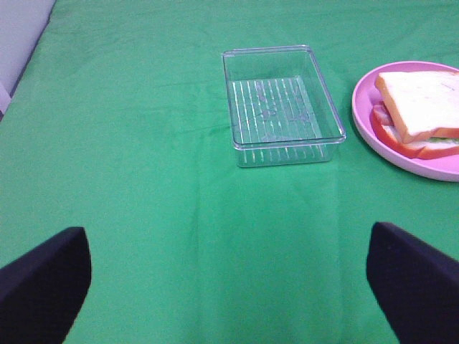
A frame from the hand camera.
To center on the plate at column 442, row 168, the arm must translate right.
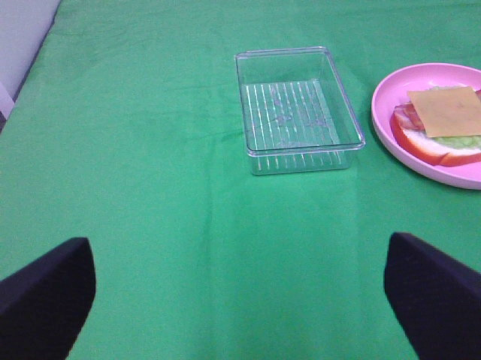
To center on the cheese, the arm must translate right.
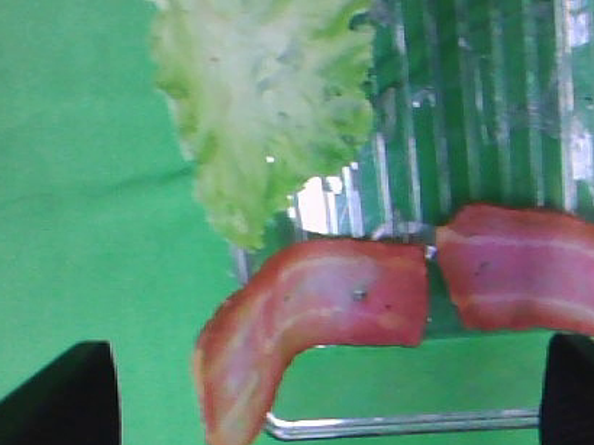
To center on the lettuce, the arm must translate left.
